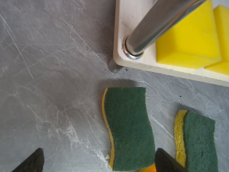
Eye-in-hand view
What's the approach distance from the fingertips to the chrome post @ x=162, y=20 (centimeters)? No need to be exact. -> 4 centimeters from the fingertips.
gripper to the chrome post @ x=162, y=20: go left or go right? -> For the chrome post @ x=162, y=20, it's right.
